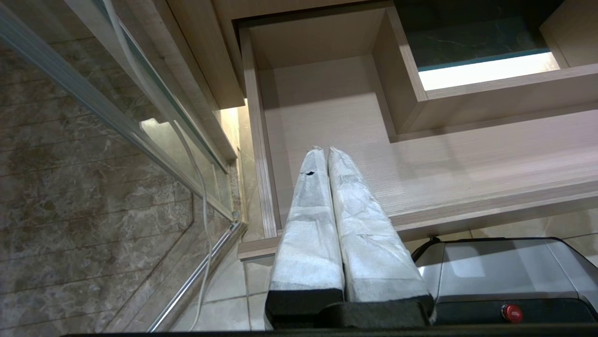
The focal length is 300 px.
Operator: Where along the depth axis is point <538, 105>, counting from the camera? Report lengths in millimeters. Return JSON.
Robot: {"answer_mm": 557}
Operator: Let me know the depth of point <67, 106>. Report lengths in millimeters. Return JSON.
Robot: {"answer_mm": 907}
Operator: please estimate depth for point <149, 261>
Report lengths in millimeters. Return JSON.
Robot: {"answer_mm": 721}
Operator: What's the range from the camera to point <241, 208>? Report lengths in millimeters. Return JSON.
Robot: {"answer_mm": 778}
